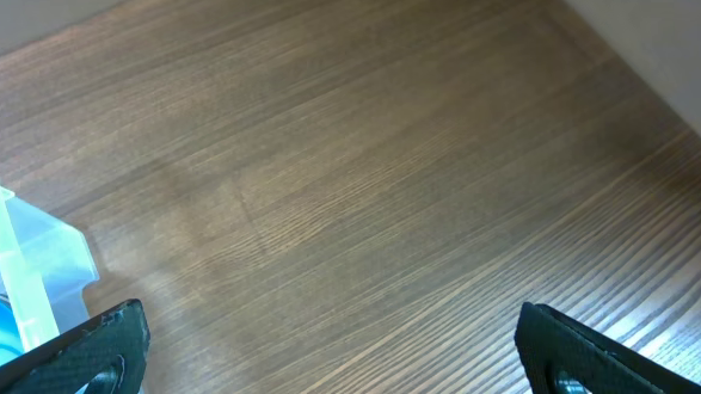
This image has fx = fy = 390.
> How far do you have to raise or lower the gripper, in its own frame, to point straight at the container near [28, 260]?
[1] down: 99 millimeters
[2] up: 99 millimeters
1
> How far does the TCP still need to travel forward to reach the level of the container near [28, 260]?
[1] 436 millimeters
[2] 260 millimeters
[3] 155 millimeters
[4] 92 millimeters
3
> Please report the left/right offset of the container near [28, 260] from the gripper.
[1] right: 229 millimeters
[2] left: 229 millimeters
2
